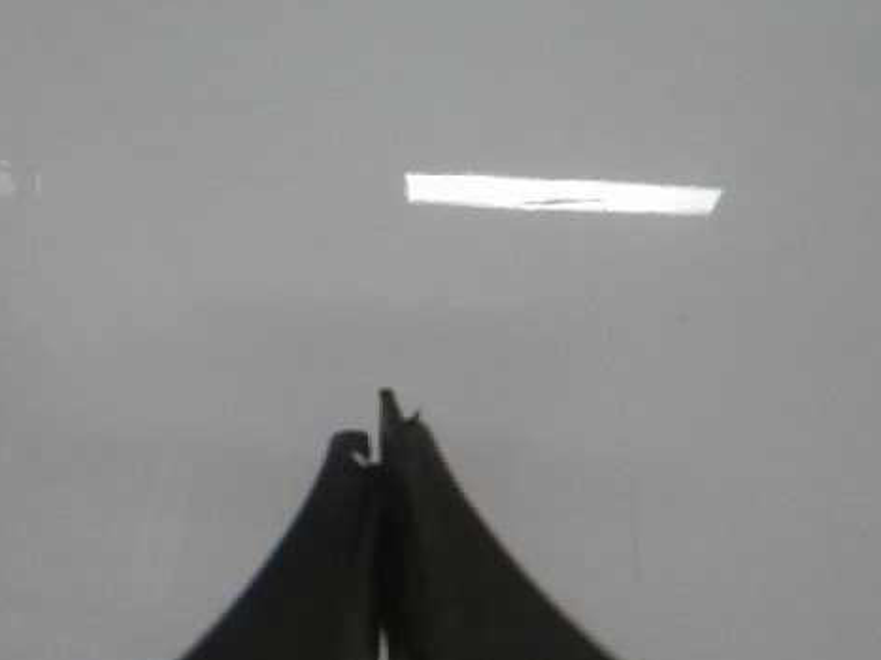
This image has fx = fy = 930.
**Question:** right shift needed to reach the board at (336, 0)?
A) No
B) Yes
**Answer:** A

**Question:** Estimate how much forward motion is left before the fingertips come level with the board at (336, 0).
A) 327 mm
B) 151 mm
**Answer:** A

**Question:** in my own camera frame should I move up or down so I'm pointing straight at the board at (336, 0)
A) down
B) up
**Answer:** B

